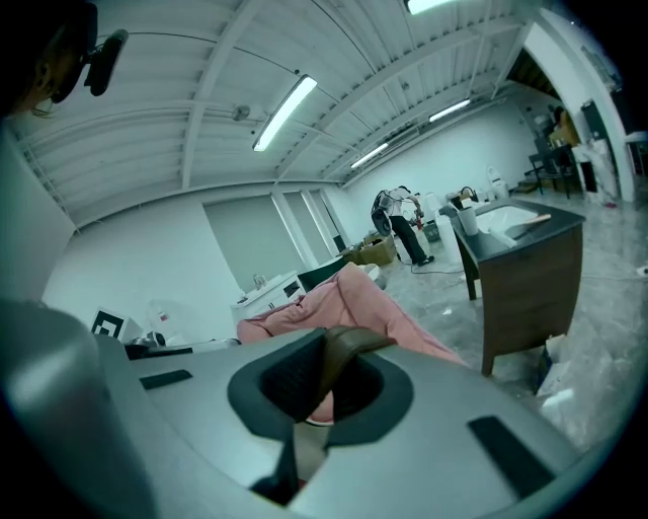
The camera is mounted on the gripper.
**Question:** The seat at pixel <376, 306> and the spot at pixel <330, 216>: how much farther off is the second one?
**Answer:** approximately 3.88 meters

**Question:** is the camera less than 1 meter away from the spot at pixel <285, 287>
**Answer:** nope

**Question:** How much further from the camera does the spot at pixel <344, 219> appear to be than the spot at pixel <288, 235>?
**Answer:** approximately 1.29 meters

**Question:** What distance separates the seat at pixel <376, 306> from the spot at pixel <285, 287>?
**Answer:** approximately 1.87 meters

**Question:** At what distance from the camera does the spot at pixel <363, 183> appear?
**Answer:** approximately 4.38 meters

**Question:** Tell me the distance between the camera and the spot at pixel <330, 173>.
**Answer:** approximately 4.02 meters

